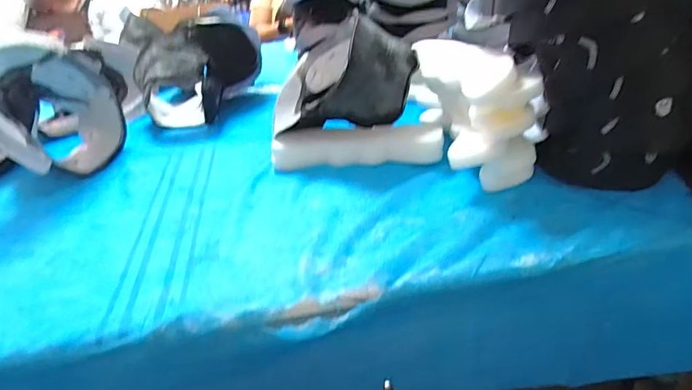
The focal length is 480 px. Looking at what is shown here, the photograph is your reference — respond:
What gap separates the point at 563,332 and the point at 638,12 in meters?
0.374

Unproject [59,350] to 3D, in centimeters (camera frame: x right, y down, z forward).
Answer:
(-28.3, 15.3, 47.2)

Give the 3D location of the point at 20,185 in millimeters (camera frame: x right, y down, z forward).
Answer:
(-533, -16, 782)

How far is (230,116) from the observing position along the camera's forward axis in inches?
36.72

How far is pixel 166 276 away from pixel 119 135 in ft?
1.309

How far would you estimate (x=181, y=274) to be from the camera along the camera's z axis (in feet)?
1.790

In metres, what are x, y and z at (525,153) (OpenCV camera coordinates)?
(0.229, -0.054, 0.610)

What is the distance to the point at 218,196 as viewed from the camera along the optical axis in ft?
2.219

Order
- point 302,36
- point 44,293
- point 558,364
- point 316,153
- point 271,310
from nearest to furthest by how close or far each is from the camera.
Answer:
point 271,310, point 44,293, point 558,364, point 316,153, point 302,36

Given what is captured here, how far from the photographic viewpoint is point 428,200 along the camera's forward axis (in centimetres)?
62.1

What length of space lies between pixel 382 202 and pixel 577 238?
23.3 cm

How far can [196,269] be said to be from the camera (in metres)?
0.548

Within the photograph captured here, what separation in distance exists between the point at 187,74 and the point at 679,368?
0.895 metres

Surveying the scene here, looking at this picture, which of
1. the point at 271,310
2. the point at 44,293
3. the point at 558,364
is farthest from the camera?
the point at 558,364

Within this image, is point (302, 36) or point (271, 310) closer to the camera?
point (271, 310)

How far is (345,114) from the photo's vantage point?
709 millimetres

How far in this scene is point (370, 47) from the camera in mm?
666

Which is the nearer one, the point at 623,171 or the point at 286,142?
the point at 623,171

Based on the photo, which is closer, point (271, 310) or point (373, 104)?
point (271, 310)

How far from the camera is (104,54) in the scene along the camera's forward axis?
97.5 cm

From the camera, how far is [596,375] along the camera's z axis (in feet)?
2.153

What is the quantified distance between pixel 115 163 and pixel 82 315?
1.218ft

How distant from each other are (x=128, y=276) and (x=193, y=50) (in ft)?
1.657
